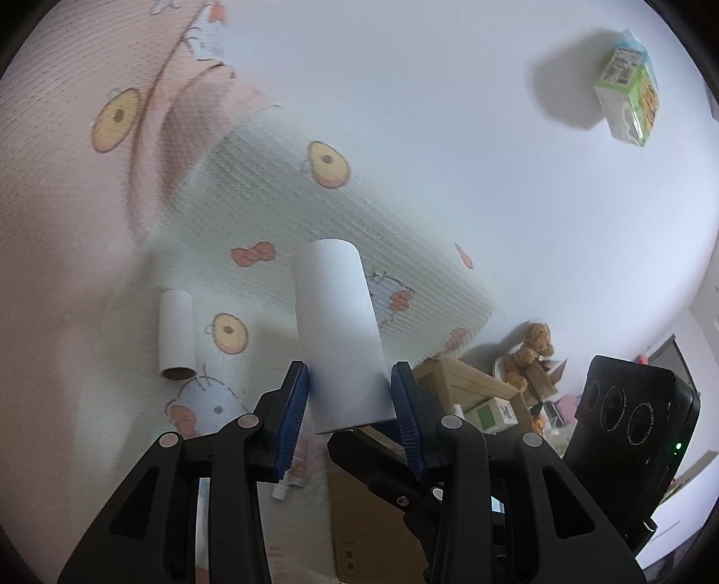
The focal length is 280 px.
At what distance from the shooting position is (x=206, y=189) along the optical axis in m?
0.274

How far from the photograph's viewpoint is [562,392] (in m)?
1.713

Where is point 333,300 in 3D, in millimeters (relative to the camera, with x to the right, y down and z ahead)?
(-10, 0, 130)

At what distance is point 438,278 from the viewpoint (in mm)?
411

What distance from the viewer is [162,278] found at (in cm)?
31.4

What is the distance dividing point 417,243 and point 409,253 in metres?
0.018

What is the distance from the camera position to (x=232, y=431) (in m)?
0.072

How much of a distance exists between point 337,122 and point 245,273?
0.252 m

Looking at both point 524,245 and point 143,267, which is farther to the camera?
point 524,245

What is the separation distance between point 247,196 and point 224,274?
0.124 meters

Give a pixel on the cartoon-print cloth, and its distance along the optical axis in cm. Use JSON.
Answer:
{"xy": [270, 202], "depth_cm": 30.0}

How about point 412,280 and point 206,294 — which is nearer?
point 206,294

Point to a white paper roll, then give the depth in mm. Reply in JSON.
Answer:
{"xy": [337, 333], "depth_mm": 124}

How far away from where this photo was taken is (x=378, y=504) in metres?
0.241

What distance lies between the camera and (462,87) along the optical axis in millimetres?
315

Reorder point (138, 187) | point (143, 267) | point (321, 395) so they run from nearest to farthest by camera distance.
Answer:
point (321, 395) < point (138, 187) < point (143, 267)

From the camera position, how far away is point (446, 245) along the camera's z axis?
1.308 feet

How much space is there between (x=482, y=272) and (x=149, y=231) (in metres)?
0.535

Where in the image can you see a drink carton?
(629,88)

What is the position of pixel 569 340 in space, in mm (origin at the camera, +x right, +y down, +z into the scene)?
(999, 189, 993)
